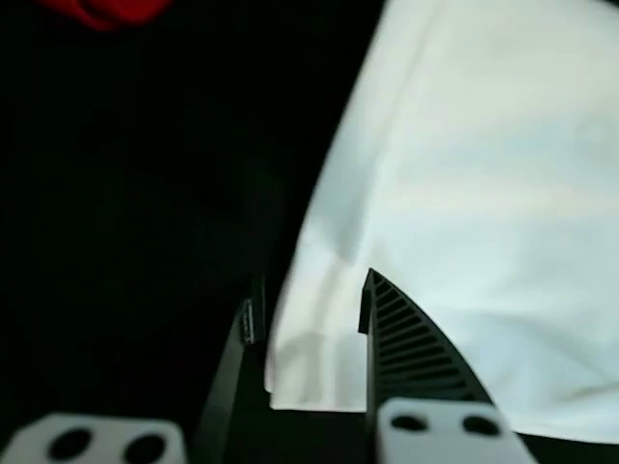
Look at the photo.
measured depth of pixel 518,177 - 0.15 meters
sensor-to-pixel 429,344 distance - 0.10 meters
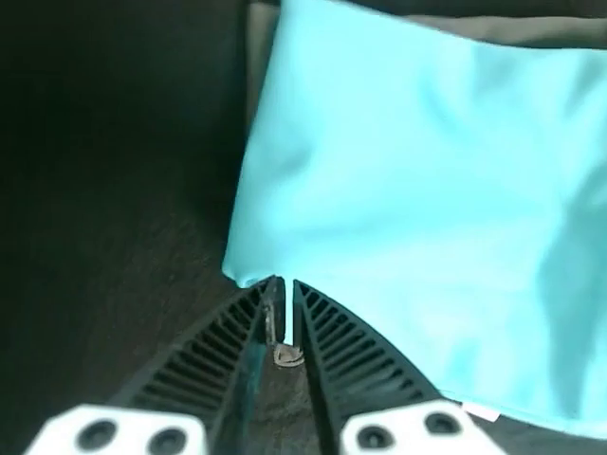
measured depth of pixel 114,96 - 0.19 meters
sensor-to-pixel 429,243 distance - 0.18 meters
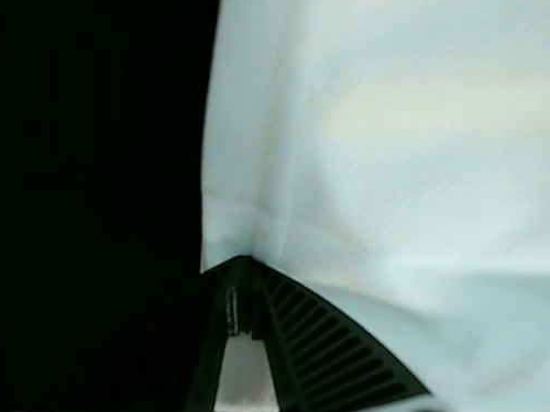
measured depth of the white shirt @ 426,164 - 0.15 meters
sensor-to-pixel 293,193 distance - 0.15 meters
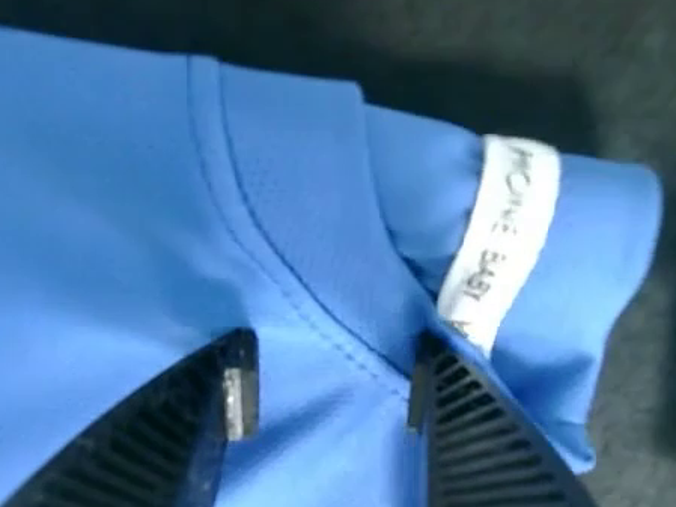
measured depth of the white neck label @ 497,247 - 0.12 meters
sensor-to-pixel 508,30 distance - 0.11 meters
